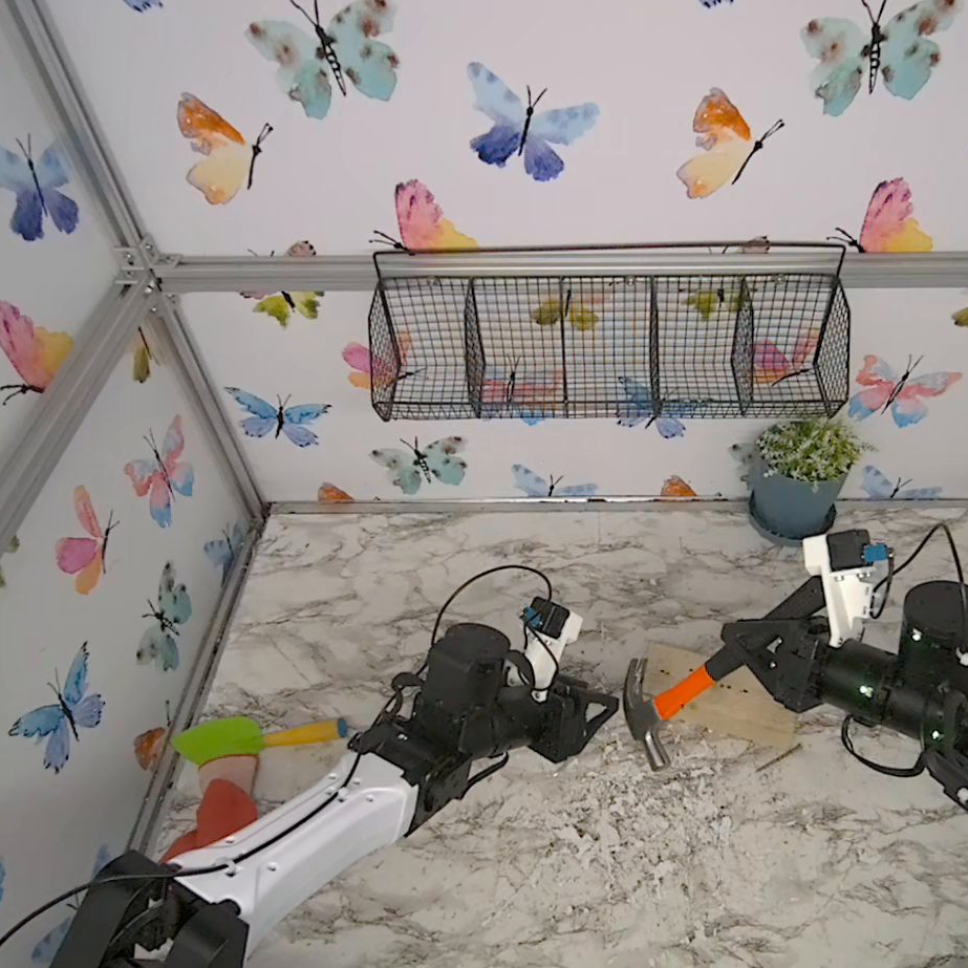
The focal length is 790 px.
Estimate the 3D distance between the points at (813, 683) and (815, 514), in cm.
60.3
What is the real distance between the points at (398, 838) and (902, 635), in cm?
40.1
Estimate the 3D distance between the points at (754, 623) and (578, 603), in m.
0.467
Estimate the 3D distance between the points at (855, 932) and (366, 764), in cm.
56.1
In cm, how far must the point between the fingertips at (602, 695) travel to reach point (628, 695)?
5.9
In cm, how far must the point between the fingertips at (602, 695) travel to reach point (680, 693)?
11.9
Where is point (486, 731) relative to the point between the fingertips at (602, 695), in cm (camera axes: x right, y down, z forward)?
-10.5, 1.2, -13.3
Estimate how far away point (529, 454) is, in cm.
121.5
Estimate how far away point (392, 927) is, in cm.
84.4
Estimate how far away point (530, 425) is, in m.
1.184
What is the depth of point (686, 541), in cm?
119.6
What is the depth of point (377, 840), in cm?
57.4
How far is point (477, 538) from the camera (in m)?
1.198
